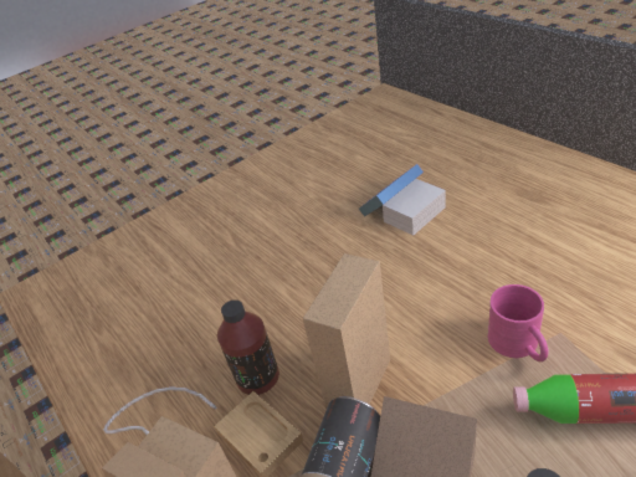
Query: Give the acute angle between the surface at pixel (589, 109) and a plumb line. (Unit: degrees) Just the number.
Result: 0
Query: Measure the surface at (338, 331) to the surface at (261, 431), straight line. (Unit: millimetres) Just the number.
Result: 221
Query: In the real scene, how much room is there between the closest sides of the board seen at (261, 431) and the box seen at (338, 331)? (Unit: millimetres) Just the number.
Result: 48
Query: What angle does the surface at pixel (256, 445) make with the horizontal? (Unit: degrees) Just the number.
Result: 0
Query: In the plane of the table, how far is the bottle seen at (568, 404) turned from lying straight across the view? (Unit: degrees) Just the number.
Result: 5
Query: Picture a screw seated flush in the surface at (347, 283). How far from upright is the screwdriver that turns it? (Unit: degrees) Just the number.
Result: 0
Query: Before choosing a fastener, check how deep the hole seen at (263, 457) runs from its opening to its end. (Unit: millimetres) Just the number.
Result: 10
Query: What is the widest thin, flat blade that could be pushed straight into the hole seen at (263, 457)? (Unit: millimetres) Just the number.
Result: 13
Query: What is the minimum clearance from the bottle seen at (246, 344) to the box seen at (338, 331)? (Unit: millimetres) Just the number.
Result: 94
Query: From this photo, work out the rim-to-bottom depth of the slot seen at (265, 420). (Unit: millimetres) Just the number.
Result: 9
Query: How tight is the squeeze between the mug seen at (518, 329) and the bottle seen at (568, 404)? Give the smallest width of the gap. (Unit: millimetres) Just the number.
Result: 26
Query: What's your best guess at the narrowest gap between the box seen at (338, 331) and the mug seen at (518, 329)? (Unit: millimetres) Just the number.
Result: 147
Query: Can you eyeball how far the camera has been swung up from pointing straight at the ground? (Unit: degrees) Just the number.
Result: 50
